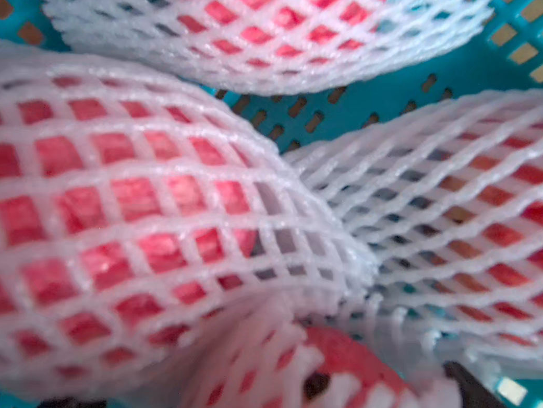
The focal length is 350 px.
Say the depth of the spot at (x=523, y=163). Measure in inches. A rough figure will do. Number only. 3
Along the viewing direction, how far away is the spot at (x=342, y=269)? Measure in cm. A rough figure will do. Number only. 10
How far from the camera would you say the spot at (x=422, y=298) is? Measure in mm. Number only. 111
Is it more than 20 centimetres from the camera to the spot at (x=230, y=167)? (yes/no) No
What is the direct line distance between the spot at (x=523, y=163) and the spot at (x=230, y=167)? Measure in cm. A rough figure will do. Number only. 7
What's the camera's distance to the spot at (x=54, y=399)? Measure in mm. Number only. 80
